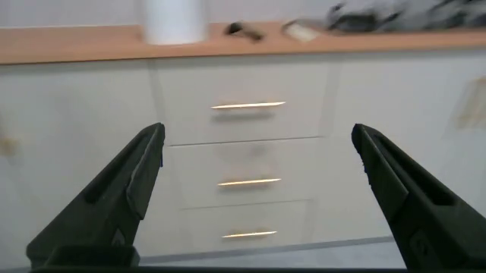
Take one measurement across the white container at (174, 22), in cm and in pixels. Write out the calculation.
Physical size: about 13.8 cm
Opposite edges: (143, 22), (206, 22)
Size in the image = 206 - 143 = 63 px
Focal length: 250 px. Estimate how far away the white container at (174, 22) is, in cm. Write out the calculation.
Distance = focal length * physical size / size in the image = 250 * 13.8 / 63 = 54.8 cm
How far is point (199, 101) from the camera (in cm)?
59.6
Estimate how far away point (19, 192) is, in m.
0.68
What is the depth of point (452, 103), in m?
0.69
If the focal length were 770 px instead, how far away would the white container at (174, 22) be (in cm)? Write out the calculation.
Distance = focal length * physical size / size in the image = 770 * 13.8 / 63 = 168.7 cm
